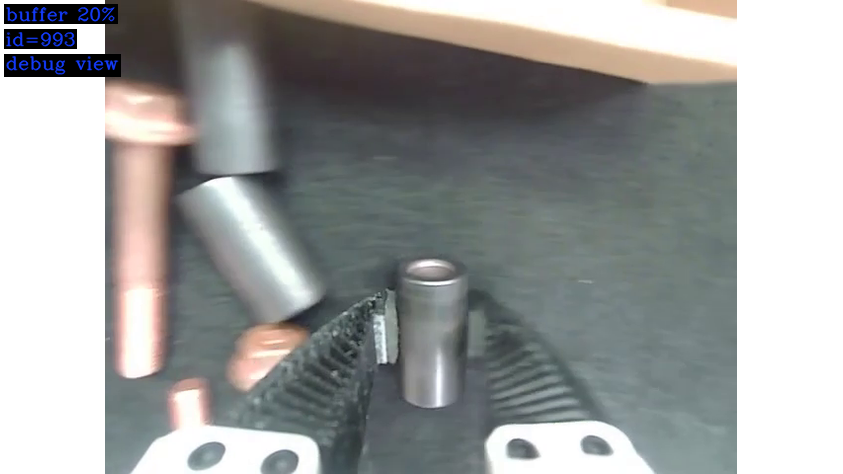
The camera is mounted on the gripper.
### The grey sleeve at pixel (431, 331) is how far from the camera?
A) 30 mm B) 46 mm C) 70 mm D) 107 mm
D

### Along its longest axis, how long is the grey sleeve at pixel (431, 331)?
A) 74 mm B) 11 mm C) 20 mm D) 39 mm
D

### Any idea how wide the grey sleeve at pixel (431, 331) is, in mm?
16 mm

